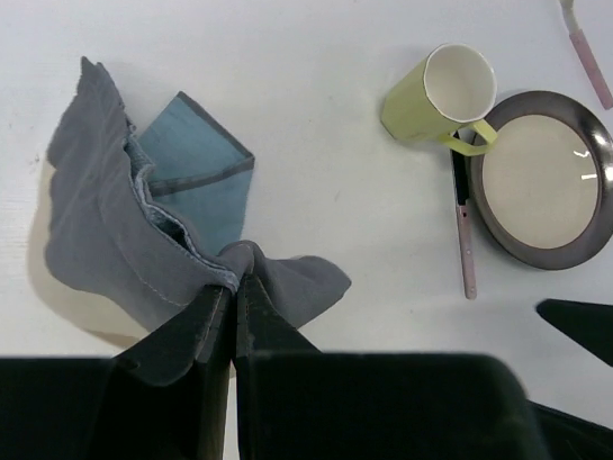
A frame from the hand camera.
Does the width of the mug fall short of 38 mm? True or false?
False
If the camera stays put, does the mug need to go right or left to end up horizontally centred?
Left
